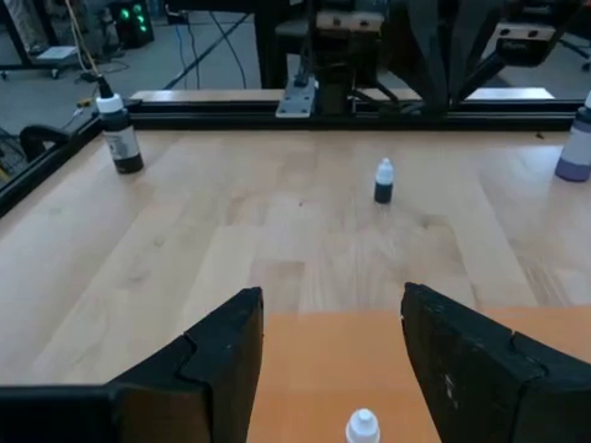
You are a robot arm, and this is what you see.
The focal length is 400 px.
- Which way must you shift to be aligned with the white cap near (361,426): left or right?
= right
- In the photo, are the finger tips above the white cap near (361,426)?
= yes
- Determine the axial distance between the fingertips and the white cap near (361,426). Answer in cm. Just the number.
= 5.6
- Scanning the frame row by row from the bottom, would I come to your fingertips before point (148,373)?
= no
